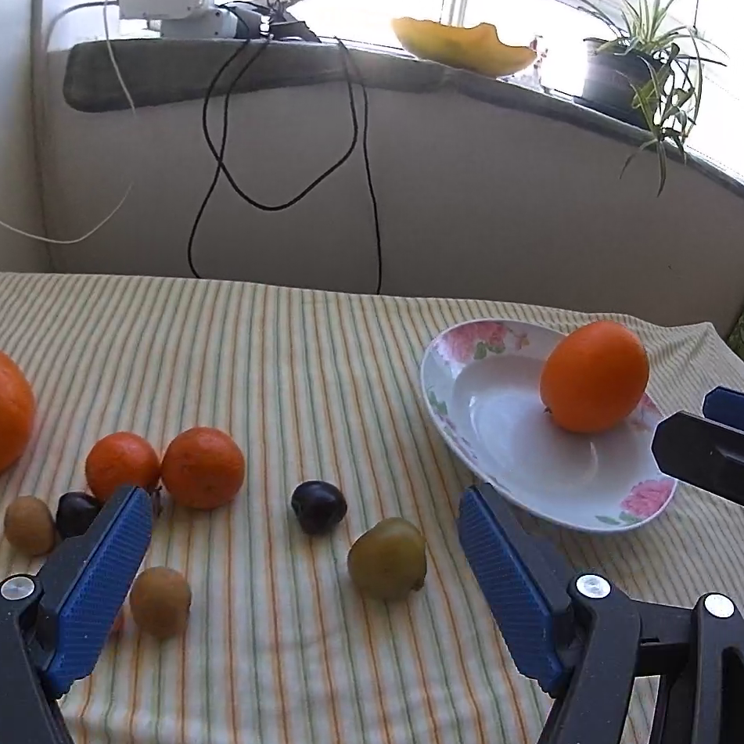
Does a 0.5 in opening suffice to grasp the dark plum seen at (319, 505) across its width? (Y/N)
N
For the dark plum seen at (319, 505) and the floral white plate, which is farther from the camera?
floral white plate
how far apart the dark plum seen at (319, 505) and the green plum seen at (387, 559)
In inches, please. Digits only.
1.6
